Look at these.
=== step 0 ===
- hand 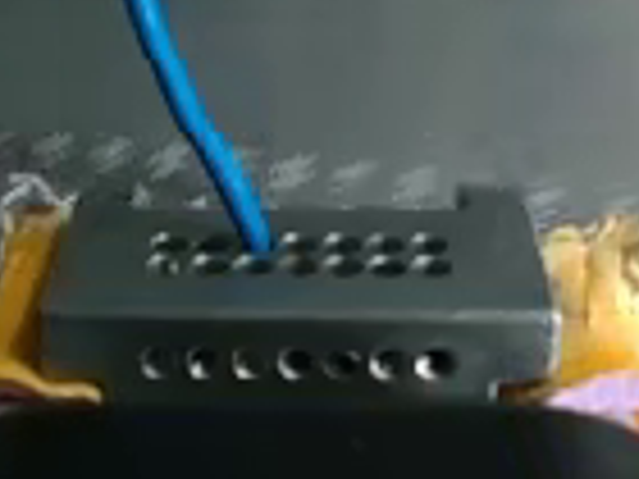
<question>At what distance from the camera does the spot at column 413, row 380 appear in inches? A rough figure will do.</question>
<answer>4 inches</answer>
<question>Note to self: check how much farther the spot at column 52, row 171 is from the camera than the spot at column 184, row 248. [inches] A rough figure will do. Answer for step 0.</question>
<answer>13 inches</answer>
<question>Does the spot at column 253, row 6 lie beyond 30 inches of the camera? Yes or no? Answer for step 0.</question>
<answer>no</answer>
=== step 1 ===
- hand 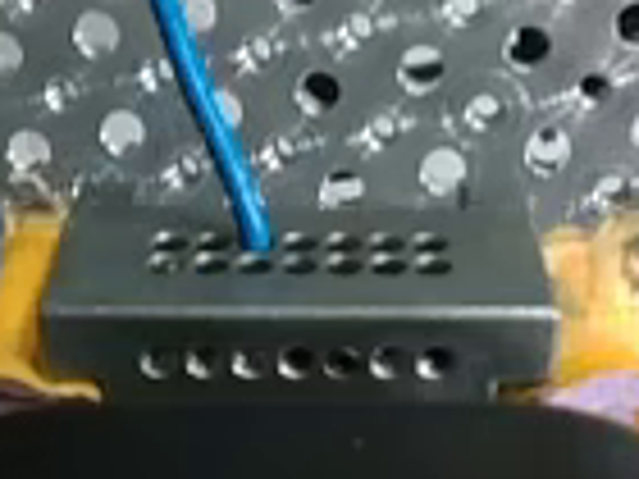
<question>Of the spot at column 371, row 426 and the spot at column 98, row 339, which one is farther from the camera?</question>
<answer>the spot at column 98, row 339</answer>
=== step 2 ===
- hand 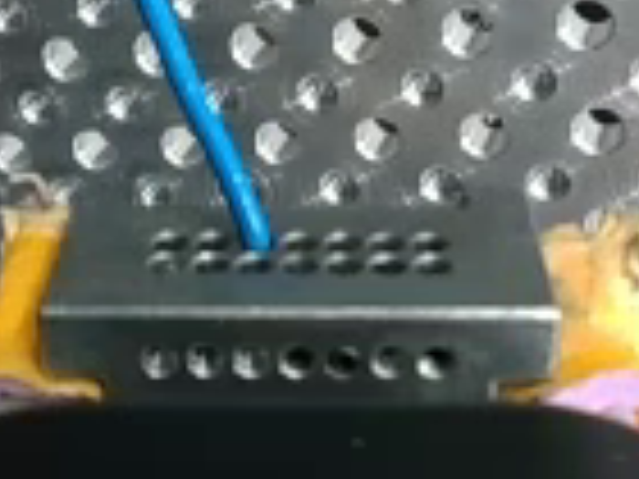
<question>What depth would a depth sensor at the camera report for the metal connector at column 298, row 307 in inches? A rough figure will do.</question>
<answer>5 inches</answer>
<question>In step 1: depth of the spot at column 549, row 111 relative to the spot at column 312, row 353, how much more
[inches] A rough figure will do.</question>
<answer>5 inches</answer>
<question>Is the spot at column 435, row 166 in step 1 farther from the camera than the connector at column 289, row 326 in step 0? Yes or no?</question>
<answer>yes</answer>
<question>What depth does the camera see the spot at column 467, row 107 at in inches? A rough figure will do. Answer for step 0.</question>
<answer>16 inches</answer>
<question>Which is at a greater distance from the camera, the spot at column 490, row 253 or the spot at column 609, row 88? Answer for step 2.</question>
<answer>the spot at column 609, row 88</answer>
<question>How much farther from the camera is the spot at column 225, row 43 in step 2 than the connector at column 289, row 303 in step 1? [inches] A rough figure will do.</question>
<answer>5 inches</answer>
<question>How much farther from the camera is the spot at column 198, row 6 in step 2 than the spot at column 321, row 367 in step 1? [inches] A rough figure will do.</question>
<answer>5 inches</answer>
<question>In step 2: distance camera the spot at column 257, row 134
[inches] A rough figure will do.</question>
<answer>10 inches</answer>
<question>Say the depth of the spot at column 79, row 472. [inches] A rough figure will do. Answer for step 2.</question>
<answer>3 inches</answer>
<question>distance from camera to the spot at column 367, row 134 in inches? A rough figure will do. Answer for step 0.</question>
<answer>17 inches</answer>
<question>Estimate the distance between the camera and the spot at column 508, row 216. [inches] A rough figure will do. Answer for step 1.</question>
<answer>5 inches</answer>
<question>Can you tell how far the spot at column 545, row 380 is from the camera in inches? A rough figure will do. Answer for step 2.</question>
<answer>5 inches</answer>
